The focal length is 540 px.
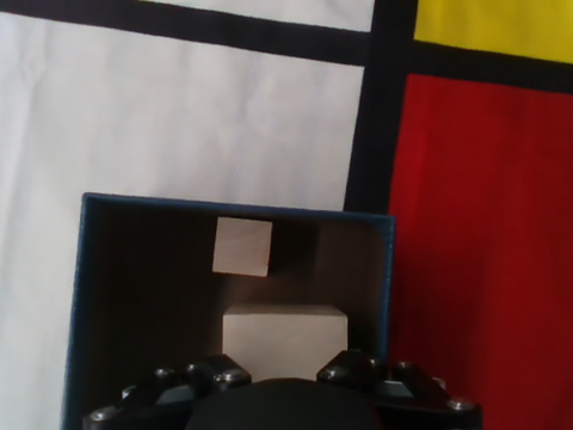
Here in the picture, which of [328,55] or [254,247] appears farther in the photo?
[328,55]

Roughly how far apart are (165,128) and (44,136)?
71 mm

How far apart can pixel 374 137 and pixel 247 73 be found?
0.284 ft

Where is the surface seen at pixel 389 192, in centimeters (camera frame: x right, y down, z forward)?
(6.2, -1.3, 32.4)

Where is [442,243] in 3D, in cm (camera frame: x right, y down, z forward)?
(9.4, 1.7, 32.3)

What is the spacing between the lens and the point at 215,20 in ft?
1.082

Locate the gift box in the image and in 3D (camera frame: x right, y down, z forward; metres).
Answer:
(87, 312), at (-0.094, 0.046, 0.258)

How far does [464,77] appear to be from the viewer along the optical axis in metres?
0.330

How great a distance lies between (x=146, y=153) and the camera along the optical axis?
1.062 feet

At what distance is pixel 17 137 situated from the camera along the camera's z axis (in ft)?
1.058

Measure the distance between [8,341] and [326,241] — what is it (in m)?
0.191

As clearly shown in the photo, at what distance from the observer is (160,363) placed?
31.0 centimetres

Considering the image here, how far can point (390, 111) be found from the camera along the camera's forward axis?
1.074ft

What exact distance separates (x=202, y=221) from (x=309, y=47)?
0.125m

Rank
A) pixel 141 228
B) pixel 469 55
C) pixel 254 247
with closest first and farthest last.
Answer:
pixel 254 247, pixel 141 228, pixel 469 55

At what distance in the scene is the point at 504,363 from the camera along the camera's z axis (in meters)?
0.320

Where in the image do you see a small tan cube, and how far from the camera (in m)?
(242, 249), 0.289 m

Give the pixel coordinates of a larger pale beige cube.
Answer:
[281,325]

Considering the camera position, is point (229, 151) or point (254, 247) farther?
point (229, 151)

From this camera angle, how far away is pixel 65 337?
31.5 centimetres
